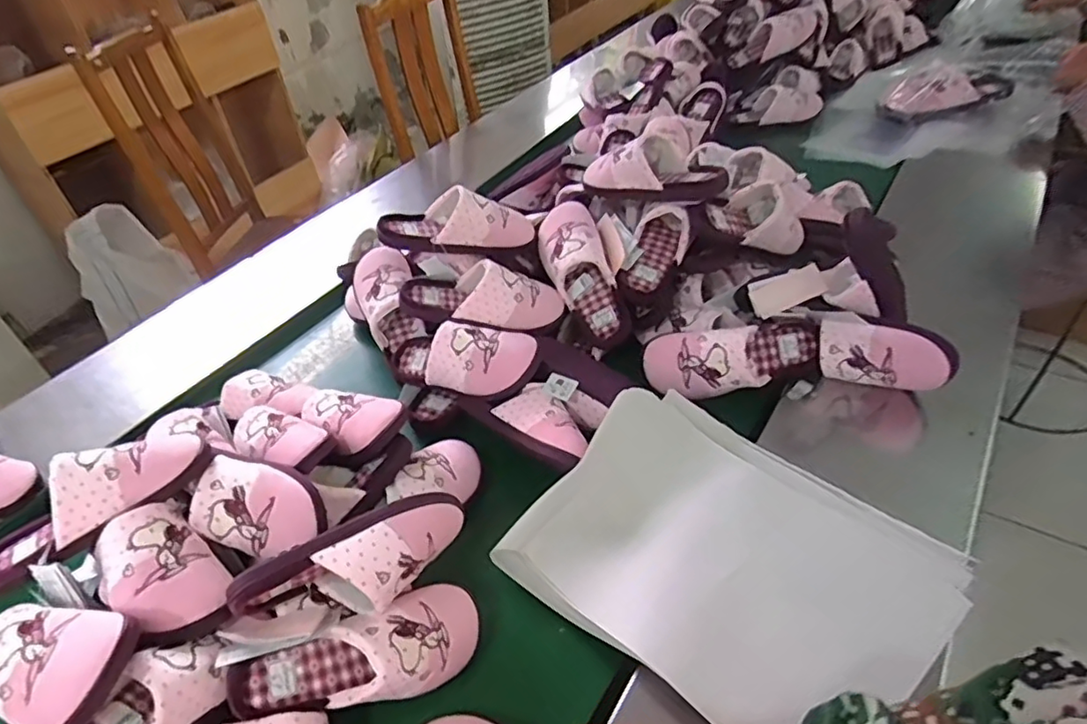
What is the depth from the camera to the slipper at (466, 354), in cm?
87.5
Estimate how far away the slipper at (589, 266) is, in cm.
94.0
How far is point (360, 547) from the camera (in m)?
0.56
